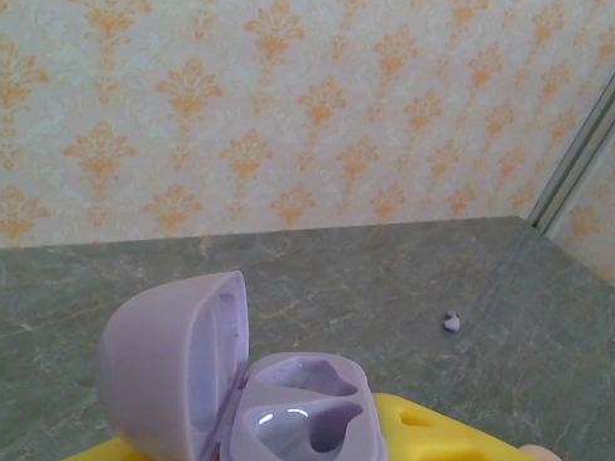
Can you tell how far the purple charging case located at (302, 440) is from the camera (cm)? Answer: around 6.8 cm
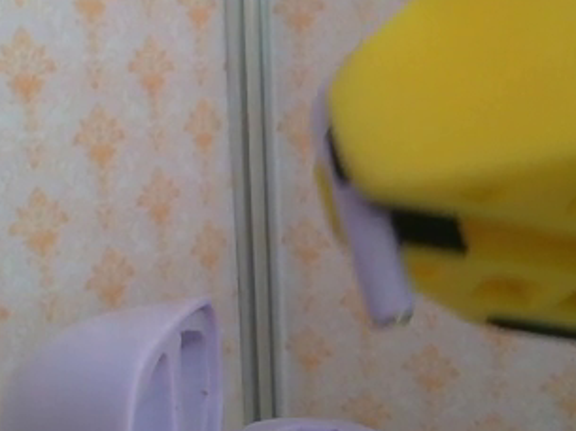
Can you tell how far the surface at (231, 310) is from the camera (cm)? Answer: around 82.0 cm
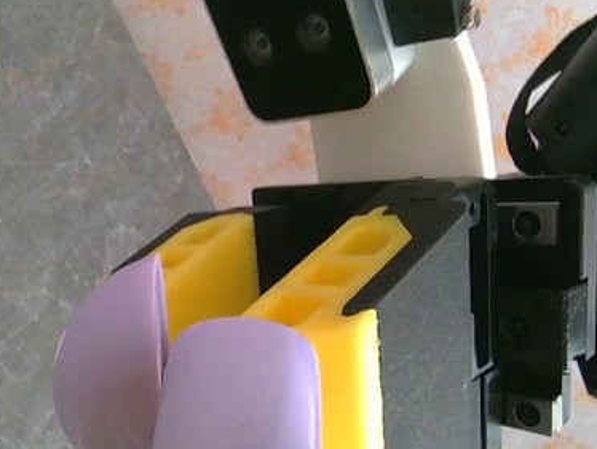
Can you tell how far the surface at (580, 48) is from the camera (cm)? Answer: around 21.5 cm
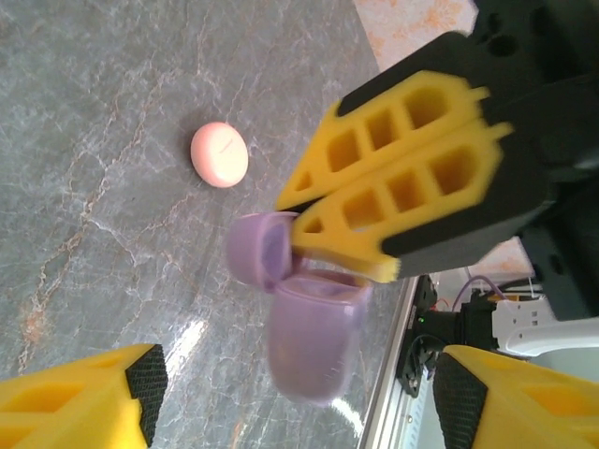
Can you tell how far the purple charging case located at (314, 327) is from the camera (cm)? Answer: around 8.0 cm
